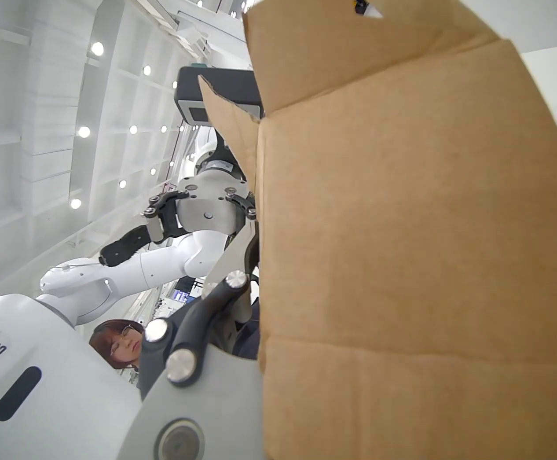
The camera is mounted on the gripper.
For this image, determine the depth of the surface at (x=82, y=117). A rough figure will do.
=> 341 cm
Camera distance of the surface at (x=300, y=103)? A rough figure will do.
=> 7 cm
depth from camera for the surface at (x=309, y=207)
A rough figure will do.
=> 6 cm
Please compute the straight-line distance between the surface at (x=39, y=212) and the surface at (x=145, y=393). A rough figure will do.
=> 541 cm
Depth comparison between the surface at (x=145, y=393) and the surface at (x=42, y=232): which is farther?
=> The surface at (x=42, y=232)
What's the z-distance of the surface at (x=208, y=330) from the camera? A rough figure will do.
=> 7 cm
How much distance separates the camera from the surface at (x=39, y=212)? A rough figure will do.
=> 335 cm
